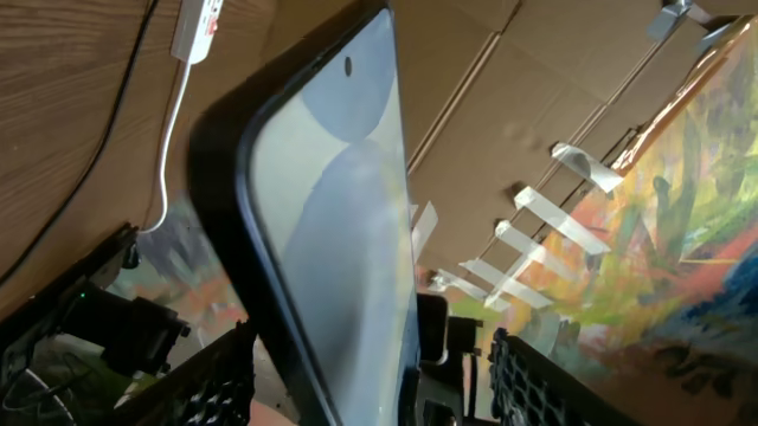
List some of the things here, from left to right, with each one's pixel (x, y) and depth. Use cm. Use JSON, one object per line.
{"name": "white power strip", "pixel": [197, 25], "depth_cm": 45.9}
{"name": "white tape strip", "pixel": [428, 219], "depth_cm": 106.7}
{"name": "white tape strip", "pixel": [443, 279], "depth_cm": 116.0}
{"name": "brown cardboard sheet", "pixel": [501, 134], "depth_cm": 93.1}
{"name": "white tape strip", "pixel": [503, 283], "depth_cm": 114.9}
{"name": "white tape strip", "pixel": [506, 232], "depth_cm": 106.7}
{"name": "white tape strip", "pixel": [530, 199], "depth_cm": 101.1}
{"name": "white tape strip", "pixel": [576, 159], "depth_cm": 94.2}
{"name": "brown cardboard sheet", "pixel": [598, 45], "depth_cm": 81.5}

